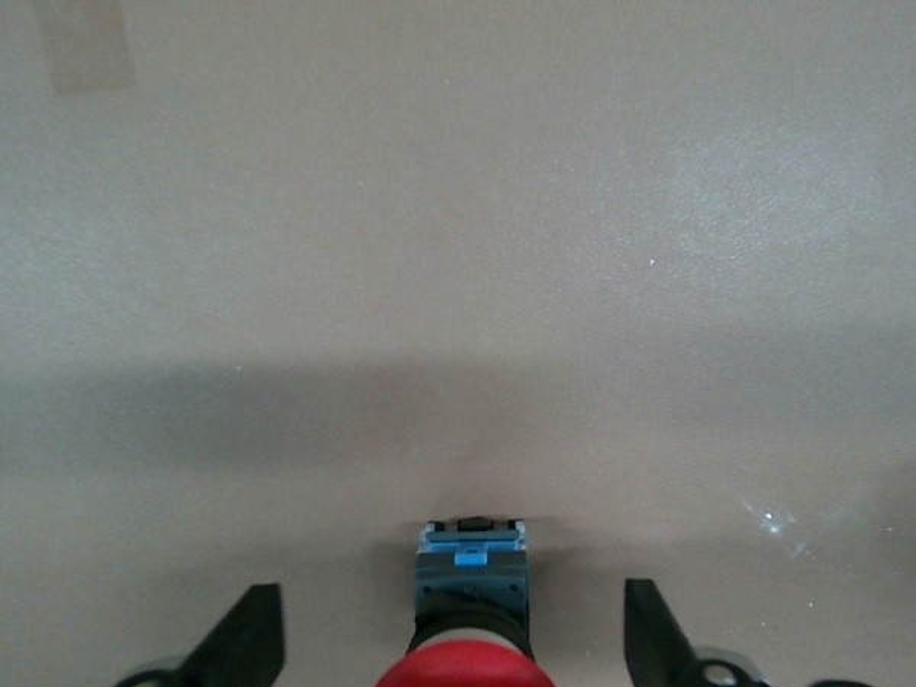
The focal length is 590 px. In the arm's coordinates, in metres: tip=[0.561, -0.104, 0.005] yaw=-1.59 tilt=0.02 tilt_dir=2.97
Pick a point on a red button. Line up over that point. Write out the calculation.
Red button: pixel (464, 678)
Spot straight below the gripper: (459, 571)
Offset right in the picture ≈ 0.006 m
Offset up in the picture ≈ 0.013 m (as if seen from straight overhead; perspective puts the point's pixel below the landing spot)
Picture right, in the arm's axes = (cos(yaw), sin(yaw)) = (cos(-1.59), sin(-1.59)) = (-0.019, -1.000)
Picture up, in the arm's axes = (-sin(yaw), cos(yaw)) = (1.000, -0.019)
Move = offset right * picture right + offset up * picture up = 0.006 * (-0.019, -1.000) + 0.013 * (1.000, -0.019) = (0.013, -0.006) m
Target = tip + move = (0.561, -0.104) + (0.013, -0.006) = (0.574, -0.110) m
Distance to move = sqrt(0.013^2 + (-0.006)^2) = 0.014 m
Lined up already (within 0.02 m)? 0.014 < 0.02, so yes
